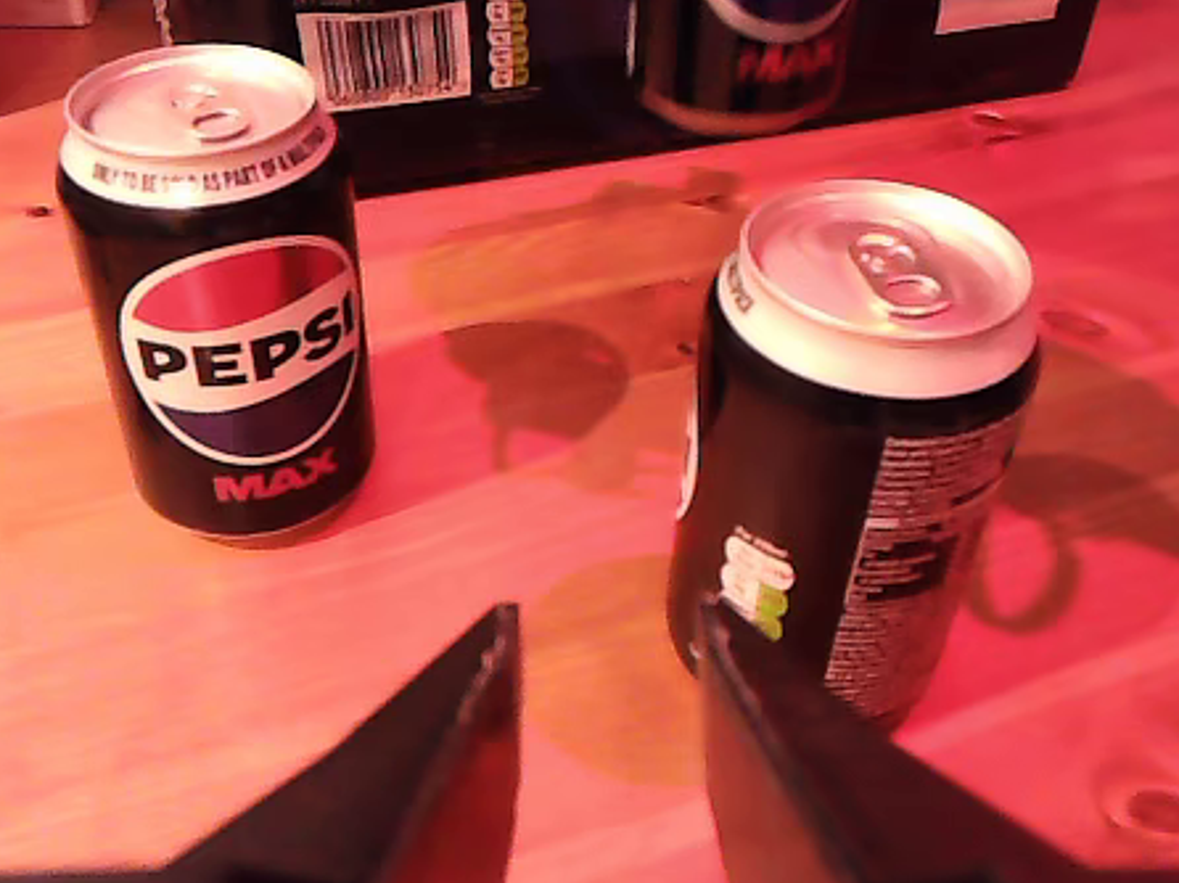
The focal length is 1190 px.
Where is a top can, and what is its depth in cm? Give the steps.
Position in the image: (886, 289)
Opposite edges: (720, 289), (1029, 289)
Size in pixels = 1029 - 720 = 309 px
Actual size ≈ 5.6 cm
Depth = focal length × actual size / size in pixels = 1190 × 5.6 / 309 = 21.6 cm
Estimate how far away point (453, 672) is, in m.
0.11
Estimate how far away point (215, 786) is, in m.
0.26
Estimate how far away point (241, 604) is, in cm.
30.2
